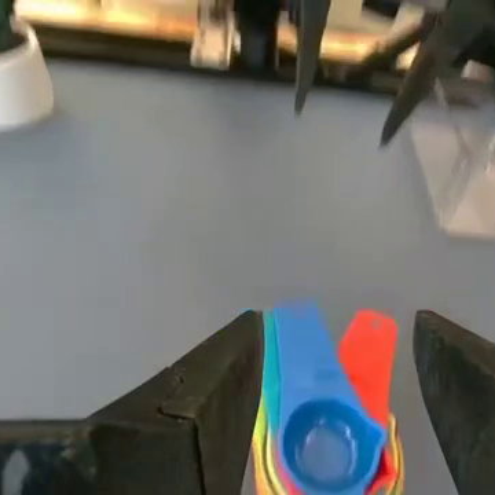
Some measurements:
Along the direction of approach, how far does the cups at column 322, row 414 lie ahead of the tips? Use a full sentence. The fingertips would draw level with the cups at column 322, row 414 after a forward move of 104 millimetres.
